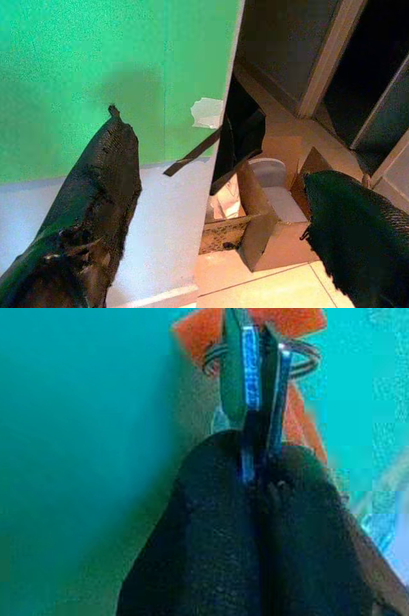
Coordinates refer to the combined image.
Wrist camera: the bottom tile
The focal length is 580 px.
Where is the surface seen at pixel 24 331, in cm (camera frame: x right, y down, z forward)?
(-2.4, -1.7, 7.6)

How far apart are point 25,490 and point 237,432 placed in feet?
0.110

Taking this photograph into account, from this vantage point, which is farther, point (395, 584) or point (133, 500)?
point (133, 500)

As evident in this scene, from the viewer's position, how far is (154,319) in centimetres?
9.4

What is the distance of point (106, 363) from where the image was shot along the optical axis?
0.286 feet

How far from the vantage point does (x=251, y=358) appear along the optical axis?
3.47 inches

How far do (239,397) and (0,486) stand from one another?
0.123 ft

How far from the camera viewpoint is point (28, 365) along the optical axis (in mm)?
77

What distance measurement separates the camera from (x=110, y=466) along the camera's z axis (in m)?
0.091

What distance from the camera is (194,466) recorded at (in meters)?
0.087

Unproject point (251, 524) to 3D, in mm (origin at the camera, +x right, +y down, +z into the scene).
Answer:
(6, 8, 76)

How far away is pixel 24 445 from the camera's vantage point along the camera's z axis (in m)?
0.079

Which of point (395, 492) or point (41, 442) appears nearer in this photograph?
point (41, 442)

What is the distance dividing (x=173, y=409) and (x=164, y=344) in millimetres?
11

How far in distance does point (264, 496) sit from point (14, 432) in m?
0.035

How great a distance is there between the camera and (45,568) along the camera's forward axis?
8.4cm

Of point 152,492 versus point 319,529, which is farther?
point 152,492
